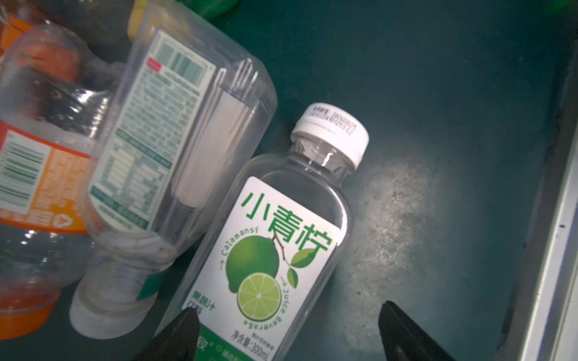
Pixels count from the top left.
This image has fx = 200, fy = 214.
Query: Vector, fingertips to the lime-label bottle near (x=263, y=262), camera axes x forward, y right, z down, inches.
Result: [0.1, -0.4, -0.8]
